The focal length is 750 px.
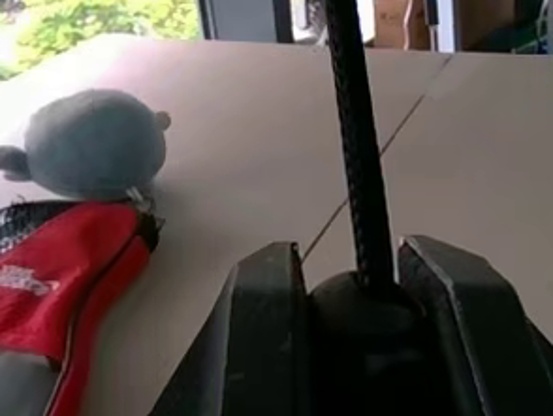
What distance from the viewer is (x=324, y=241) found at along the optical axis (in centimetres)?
38.0

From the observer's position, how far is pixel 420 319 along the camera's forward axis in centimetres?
7.7

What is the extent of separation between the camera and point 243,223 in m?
0.410

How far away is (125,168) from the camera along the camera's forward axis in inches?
16.42

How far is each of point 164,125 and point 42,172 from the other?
78 mm

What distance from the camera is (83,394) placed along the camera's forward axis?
30.3 cm

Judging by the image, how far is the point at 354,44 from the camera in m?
0.094

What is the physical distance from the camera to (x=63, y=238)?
36.6cm

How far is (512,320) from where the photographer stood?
73mm

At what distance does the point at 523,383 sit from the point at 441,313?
1.2cm

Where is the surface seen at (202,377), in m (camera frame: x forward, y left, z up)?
(0.070, 0.007, -0.016)

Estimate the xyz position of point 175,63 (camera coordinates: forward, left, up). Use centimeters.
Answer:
(68.9, 9.2, 13.5)

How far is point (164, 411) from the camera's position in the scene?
6.9 centimetres

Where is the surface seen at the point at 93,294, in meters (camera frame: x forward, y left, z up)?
(0.335, 0.082, -0.039)
